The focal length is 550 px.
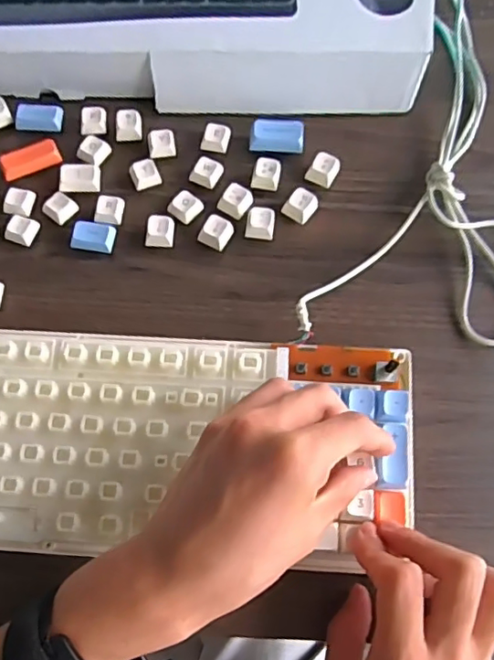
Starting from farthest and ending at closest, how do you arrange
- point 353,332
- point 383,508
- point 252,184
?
point 252,184 > point 353,332 > point 383,508

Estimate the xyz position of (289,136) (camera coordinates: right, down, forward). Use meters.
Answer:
(0.025, -0.124, 0.429)

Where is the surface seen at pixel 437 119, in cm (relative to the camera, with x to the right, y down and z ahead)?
(13.2, -14.0, 46.3)

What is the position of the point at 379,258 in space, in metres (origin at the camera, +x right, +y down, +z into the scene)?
(0.082, -0.039, 0.384)

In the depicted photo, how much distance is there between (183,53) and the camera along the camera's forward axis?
1.361 ft

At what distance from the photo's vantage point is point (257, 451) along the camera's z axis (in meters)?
0.229

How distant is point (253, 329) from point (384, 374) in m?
0.088

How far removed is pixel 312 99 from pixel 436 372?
0.215 metres

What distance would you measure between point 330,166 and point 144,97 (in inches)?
5.57

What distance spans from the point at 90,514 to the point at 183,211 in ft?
0.693

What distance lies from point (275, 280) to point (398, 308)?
3.24 inches

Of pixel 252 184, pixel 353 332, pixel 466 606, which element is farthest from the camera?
pixel 252 184

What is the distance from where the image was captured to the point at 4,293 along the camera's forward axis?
0.358 metres

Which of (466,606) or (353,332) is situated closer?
(466,606)

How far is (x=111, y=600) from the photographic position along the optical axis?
8.37 inches

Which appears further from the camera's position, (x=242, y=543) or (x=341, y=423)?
(x=341, y=423)

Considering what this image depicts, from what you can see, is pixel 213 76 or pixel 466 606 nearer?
pixel 466 606

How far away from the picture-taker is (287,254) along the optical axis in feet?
1.303

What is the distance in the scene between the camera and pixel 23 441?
29.3cm

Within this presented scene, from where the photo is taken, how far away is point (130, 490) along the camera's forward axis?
28.8 cm

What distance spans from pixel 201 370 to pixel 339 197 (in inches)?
6.63

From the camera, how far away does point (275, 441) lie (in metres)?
0.229

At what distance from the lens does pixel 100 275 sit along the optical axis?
37.5 cm
